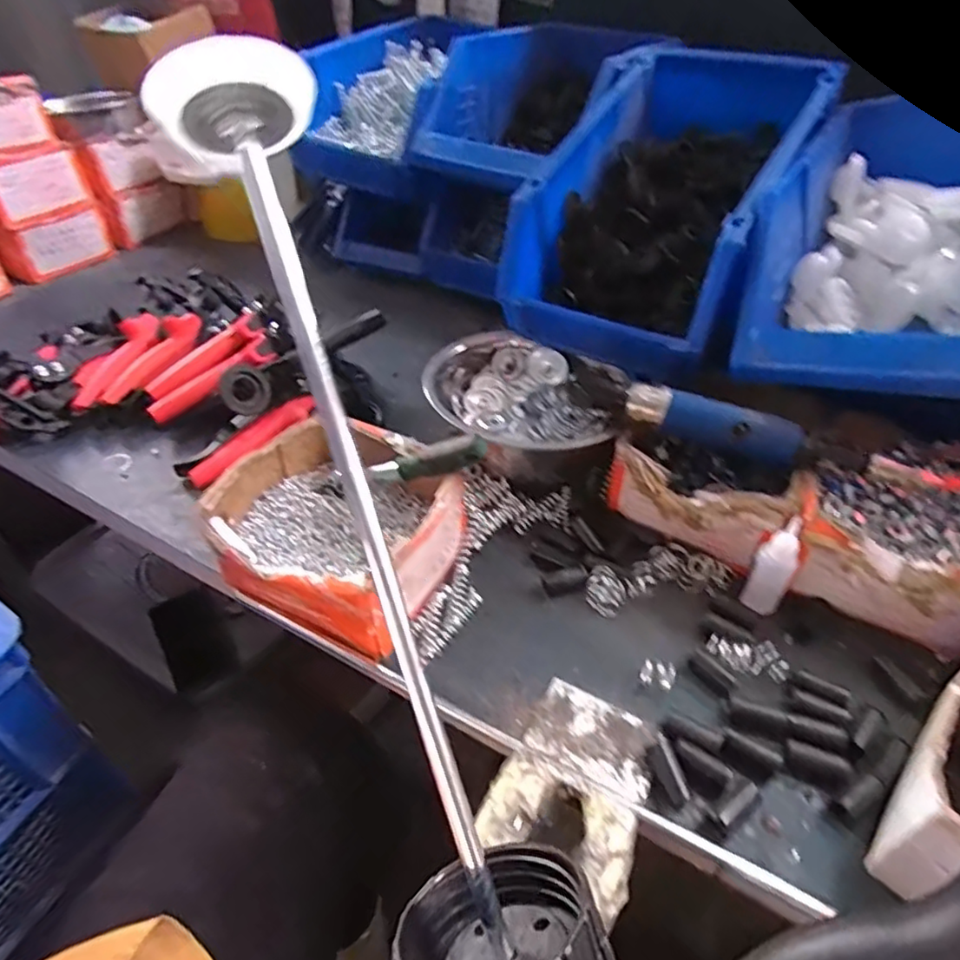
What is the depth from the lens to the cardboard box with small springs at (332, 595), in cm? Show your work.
Opposite edges: (229, 467), (444, 580)
Physical size across the view ≈ 17.9 cm
Size in the image = √((444 − 229)² + (580 − 467)²) = 243 px
Focal length ≈ 610 px
Distance = focal length × physical size / size in the image = 610 × 17.9 / 243 = 44.9 cm
